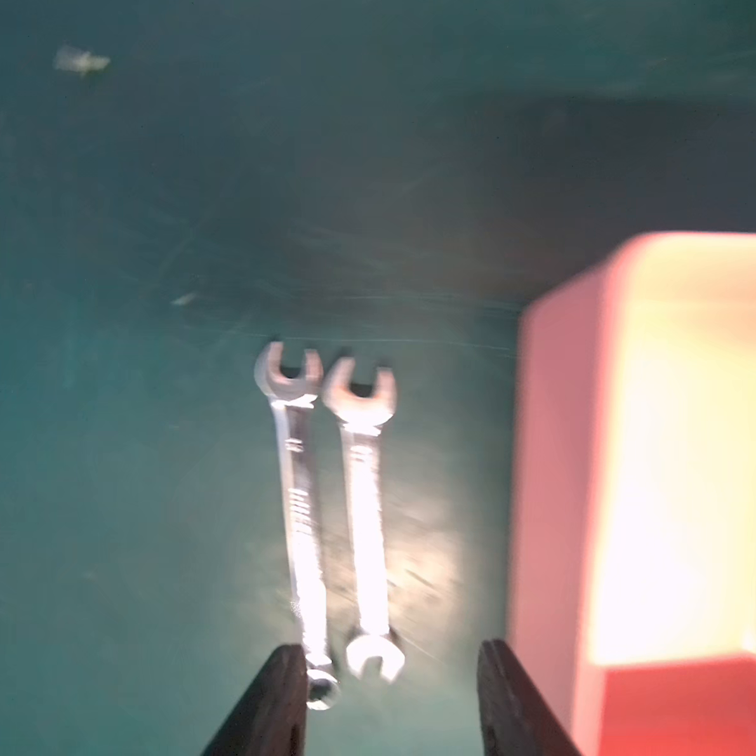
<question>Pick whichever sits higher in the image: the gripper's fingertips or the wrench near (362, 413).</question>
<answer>The wrench near (362, 413).</answer>
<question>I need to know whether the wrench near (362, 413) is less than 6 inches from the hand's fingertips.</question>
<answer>Yes.</answer>
